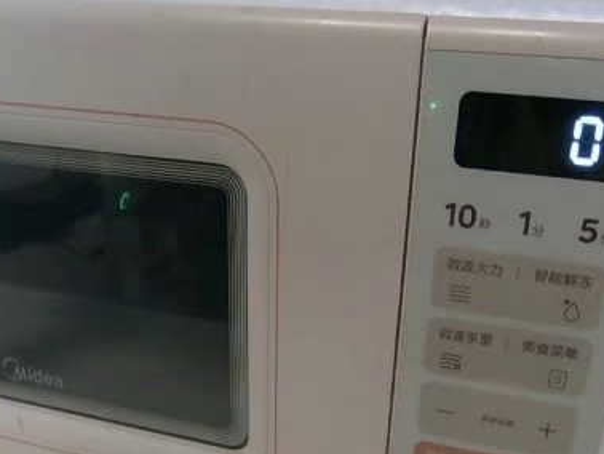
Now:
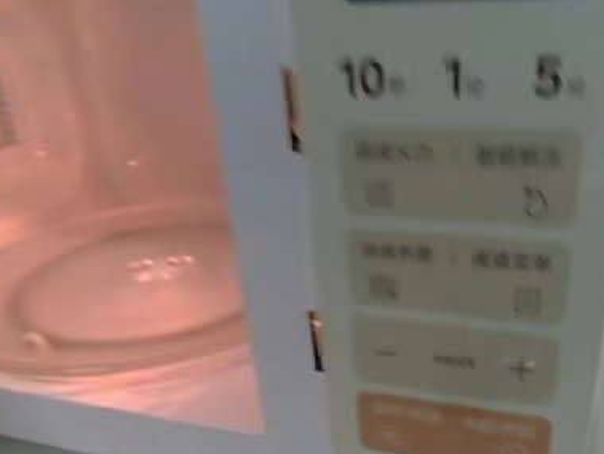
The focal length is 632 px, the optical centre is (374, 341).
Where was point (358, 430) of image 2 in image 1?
out of view
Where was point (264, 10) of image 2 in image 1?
[398, 163]
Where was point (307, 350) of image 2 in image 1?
[380, 405]
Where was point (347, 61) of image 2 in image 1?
[452, 203]
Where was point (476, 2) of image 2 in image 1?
[547, 179]
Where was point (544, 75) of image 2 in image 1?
[586, 229]
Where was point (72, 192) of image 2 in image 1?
hidden
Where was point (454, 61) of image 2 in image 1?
[527, 213]
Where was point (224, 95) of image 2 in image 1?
[355, 213]
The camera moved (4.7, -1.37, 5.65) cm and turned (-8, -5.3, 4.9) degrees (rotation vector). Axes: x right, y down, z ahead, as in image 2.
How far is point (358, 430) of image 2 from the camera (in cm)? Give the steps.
In image 1: out of view, so can't triangulate
Estimated depth: about 20.3 cm
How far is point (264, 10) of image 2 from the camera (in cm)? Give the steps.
In image 1: (398, 163)
Lens distortion: small
Without the rotation = (398, 163) rotated by (8, 5.3, -4.9) degrees = (440, 57)
Disparity in x = 440 - 264 = 176 px
Pixels from centre = 440 - 374 = 66 px
Depth = (focal length * move right - pixels from centre * move ahead) / disparity = (632 * 4.7 - 66 * 5.65) / 176 = (2970.4 - 372.9) / 176 = 2597.5 / 176 = 14.8 cm
